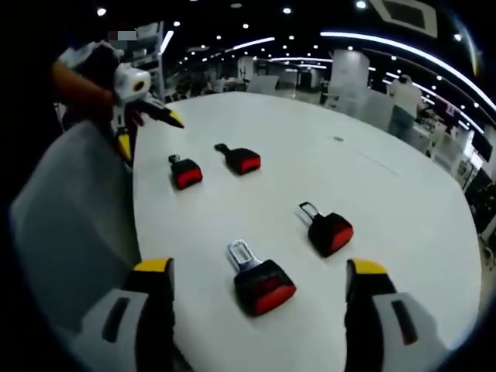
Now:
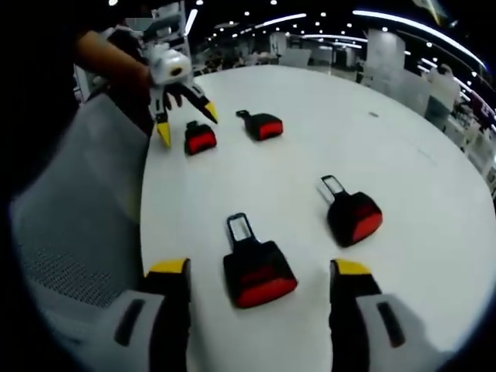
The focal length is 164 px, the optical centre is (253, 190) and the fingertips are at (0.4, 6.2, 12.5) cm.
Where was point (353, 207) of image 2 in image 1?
[328, 225]
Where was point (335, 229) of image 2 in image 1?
[315, 244]
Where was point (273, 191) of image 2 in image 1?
[260, 219]
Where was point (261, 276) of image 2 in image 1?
[268, 286]
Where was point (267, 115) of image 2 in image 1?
[246, 149]
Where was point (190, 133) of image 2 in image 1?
[177, 169]
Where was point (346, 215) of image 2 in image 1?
[324, 232]
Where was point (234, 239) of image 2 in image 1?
[238, 262]
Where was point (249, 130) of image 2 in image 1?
[230, 164]
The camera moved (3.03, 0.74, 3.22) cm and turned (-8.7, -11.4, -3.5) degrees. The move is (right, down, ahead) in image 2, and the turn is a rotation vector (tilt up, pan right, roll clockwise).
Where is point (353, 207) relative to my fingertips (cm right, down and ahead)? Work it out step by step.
Match in image 1: (328, 225)
Lens distortion: too large to triangulate
Estimated depth ≈ 13.3 cm
Right of the camera ≈ 9.4 cm
Down from the camera ≈ 1.6 cm
From the fingertips = (right, down, depth) − fingertips = (9.4, 1.6, 13.3) − (0.4, 6.2, 12.5) = (9.0, -4.6, 0.8) cm
Would closing now pinch that exact spot? no
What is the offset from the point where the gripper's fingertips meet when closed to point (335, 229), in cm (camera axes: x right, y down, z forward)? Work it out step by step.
Match in image 1: (315, 244)
Lens distortion: noticeable, but triangulation still works here
Corrected for the turn = (315, 244) rotated by (8.7, 11.4, 3.5) degrees = (349, 226)
Parallax in x = 349 − 335 = 14 px
Pixels from centre = 349 − 253 = 96 px
Depth = (focal length × move right − pixels from centre × move ahead) / parallax = (164 × 3.03 − 96 × 3.22) / 14 = (496.92 − 309.12) / 14 = 187.8 / 14 = 13.4 cm
Right of the camera ≈ 7.5 cm
Down from the camera ≈ 3.5 cm
From the fingertips = (right, down, depth) − fingertips = (7.5, 3.5, 13.4) − (0.4, 6.2, 12.5) = (7.1, -2.7, 0.9) cm
Would closing now pinch that exact spot? no
